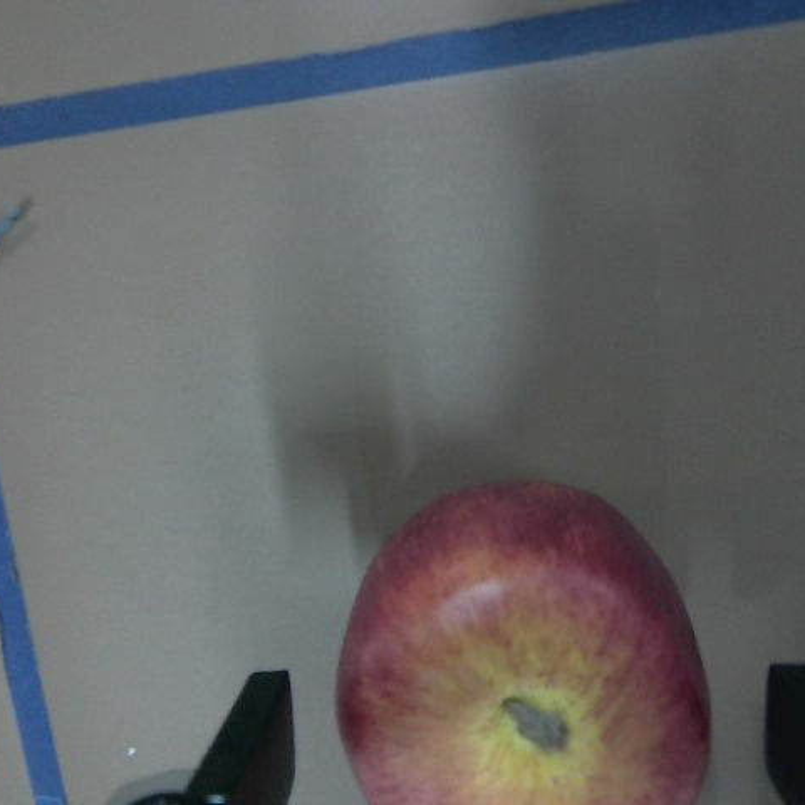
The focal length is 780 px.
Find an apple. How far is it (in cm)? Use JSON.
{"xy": [520, 669], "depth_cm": 13.1}
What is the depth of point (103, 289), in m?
0.190
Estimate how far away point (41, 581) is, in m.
0.204
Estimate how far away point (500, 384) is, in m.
0.185
